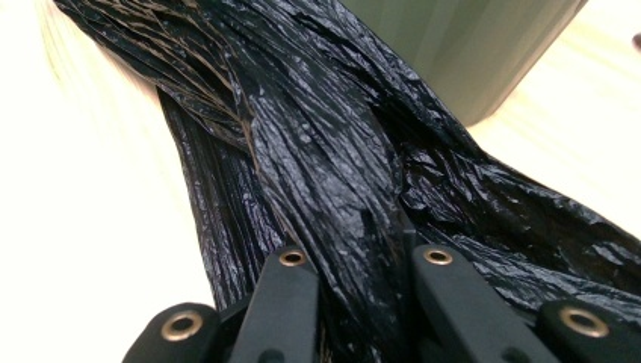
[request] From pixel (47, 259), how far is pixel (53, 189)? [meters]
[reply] I get 0.03 m.
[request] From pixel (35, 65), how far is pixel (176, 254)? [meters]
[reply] I get 0.16 m.
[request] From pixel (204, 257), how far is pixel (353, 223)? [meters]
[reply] I get 0.07 m.
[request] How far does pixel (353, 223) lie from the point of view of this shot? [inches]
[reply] Approximately 3 in.
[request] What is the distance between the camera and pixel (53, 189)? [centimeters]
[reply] 15 cm from the camera.
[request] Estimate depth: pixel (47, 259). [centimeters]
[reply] Close to 13 cm.
